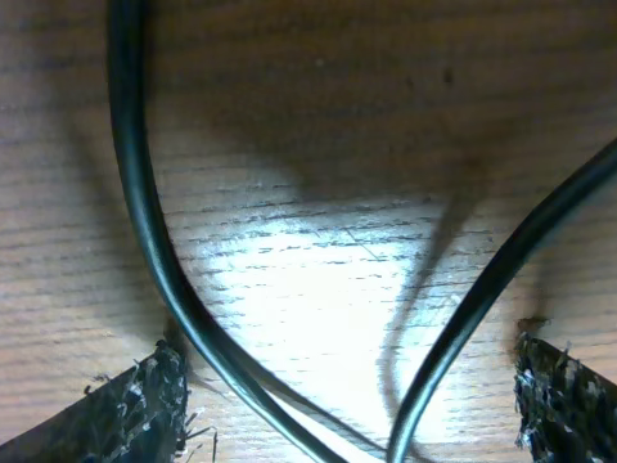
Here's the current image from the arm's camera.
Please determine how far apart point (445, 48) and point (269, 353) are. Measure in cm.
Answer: 7.3 cm.
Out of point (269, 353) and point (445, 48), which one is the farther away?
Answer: Point (269, 353).
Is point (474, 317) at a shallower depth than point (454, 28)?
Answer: No.
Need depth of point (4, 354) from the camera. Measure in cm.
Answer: 10.2 cm.
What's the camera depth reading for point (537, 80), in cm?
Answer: 6.4 cm.
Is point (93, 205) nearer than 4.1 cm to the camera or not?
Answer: No.
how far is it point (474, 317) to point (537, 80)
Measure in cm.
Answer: 4.9 cm.
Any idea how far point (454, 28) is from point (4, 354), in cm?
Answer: 11.7 cm.
